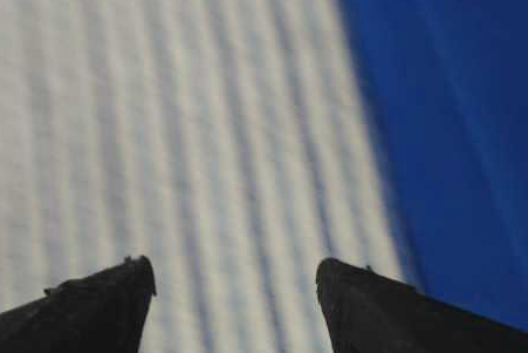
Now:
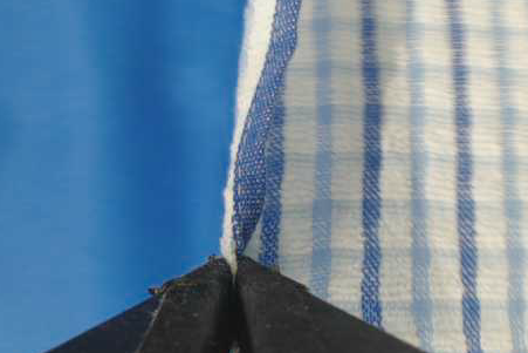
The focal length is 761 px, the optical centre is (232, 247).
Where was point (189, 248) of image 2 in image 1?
out of view
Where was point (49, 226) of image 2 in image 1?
out of view
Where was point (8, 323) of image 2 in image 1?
out of view
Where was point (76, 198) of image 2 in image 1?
out of view
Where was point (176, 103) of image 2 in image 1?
out of view
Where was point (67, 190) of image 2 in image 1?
out of view
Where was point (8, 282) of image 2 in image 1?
out of view
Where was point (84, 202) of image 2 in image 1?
out of view
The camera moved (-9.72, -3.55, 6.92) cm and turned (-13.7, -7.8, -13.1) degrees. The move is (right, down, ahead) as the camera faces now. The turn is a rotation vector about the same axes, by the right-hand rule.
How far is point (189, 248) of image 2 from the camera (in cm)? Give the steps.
Match in image 1: out of view, so can't triangulate
Estimated depth ≈ 24.3 cm
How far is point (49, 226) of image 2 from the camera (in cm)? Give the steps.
Match in image 1: out of view, so can't triangulate
Estimated depth ≈ 24.9 cm
